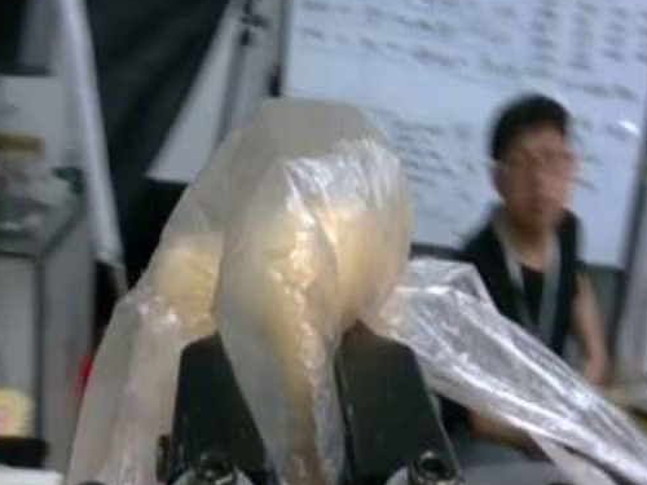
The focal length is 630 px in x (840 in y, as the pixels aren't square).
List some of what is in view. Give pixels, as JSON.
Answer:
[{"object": "crumpled wad", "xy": [304, 226]}]

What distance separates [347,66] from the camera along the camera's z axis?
2424mm

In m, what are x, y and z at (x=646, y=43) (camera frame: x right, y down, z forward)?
(1.216, -0.564, 2.644)

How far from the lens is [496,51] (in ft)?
8.33

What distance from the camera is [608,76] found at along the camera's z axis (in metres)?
2.63

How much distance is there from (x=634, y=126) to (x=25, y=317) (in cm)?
233.3

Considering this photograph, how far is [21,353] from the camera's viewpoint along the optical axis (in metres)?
1.60

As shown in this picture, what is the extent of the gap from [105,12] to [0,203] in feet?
2.52

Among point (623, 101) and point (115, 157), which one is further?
point (623, 101)

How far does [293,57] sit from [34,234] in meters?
1.12

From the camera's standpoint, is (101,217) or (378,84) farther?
(378,84)

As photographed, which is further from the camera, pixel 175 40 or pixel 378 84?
pixel 378 84

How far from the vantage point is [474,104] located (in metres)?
2.55

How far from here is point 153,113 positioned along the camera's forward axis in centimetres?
114.0

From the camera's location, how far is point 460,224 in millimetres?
2622

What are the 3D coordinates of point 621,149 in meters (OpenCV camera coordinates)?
(1.159, -0.268, 2.692)

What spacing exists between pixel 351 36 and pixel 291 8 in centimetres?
23.6

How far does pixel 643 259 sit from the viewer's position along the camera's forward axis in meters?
2.75
